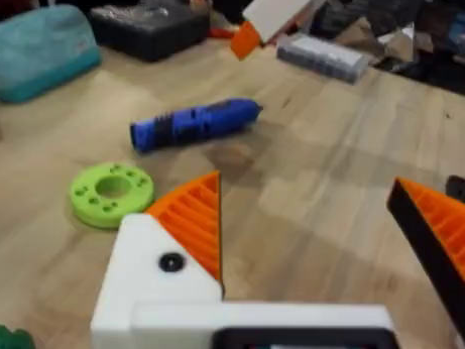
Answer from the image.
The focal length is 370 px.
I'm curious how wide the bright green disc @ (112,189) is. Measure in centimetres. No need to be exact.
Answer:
8
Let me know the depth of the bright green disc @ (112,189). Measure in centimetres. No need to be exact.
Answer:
41
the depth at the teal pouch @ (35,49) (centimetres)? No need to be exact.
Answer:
55
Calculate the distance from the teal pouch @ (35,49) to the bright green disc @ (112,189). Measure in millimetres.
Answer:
290
